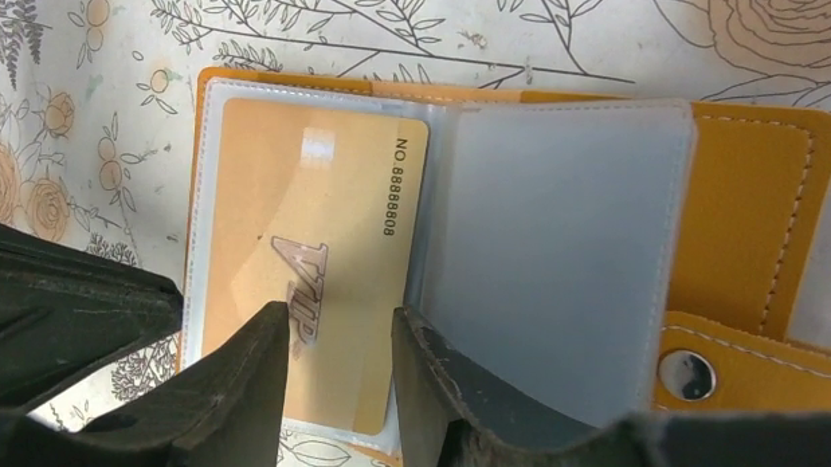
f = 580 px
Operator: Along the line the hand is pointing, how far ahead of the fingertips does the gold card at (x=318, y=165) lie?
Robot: About 0.030 m
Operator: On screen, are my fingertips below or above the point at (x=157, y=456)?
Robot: Above
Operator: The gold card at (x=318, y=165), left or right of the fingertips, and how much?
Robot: Left: 0.005 m
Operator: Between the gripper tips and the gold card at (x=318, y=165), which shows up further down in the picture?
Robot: The gripper tips
